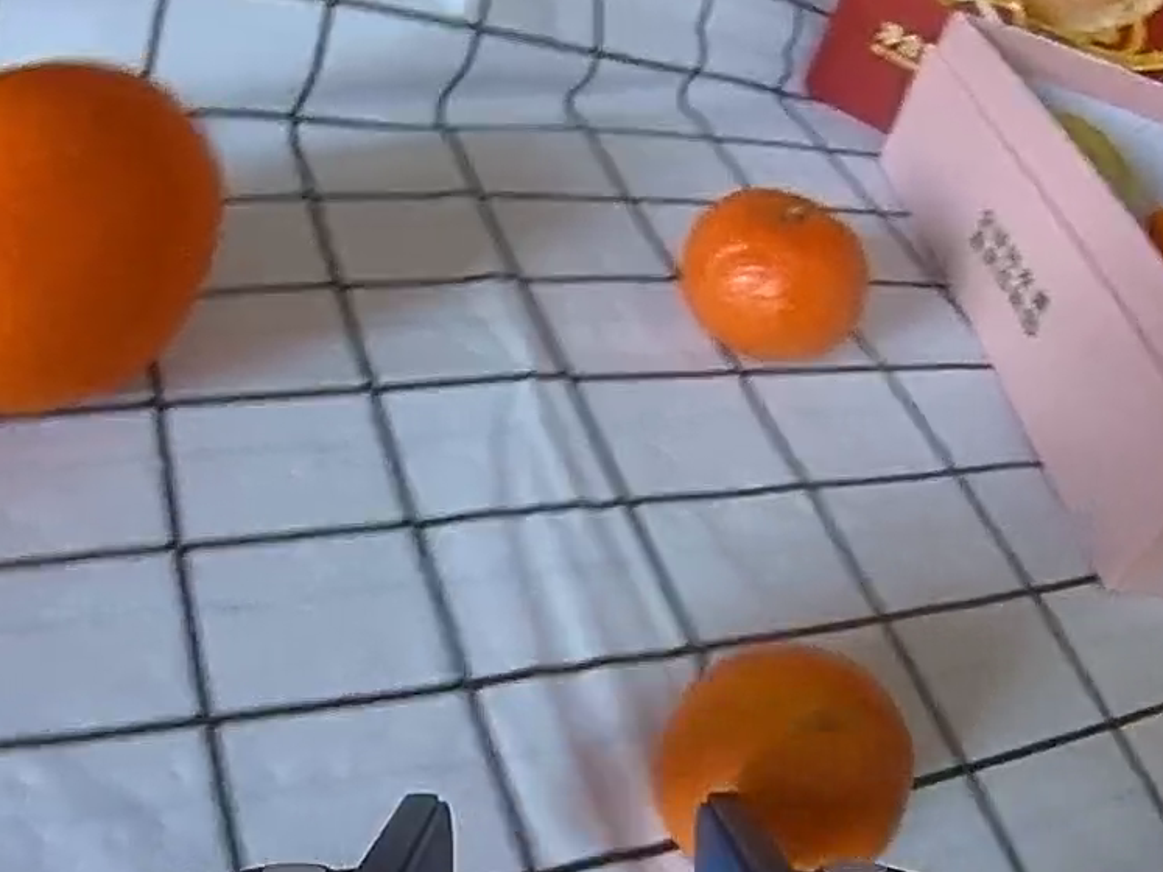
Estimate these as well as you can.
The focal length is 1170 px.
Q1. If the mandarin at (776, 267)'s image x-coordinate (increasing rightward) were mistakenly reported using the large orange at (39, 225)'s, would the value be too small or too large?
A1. too small

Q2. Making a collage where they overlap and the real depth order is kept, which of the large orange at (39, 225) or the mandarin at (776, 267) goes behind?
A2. the mandarin

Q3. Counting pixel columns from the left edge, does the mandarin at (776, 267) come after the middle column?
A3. yes

